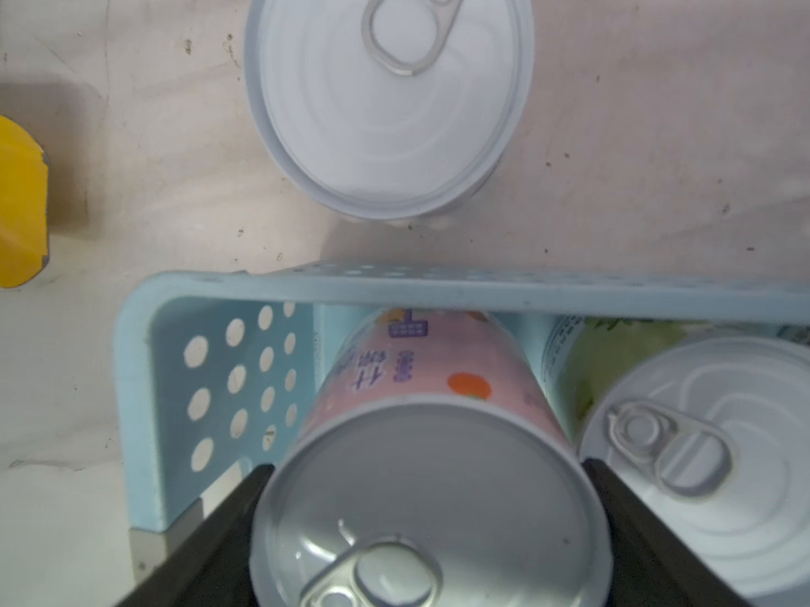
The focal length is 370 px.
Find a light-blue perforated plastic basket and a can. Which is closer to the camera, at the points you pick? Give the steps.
Light-blue perforated plastic basket: at (228, 343), depth ≈ 11.4 cm
Can: at (437, 410), depth ≈ 7.1 cm
Comparison: 7.1 < 11.4
Closer: can
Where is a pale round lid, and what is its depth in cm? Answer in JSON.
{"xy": [741, 433], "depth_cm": 9.4}
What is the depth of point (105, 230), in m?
0.18
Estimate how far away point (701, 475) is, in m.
0.10
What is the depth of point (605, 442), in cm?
10.0
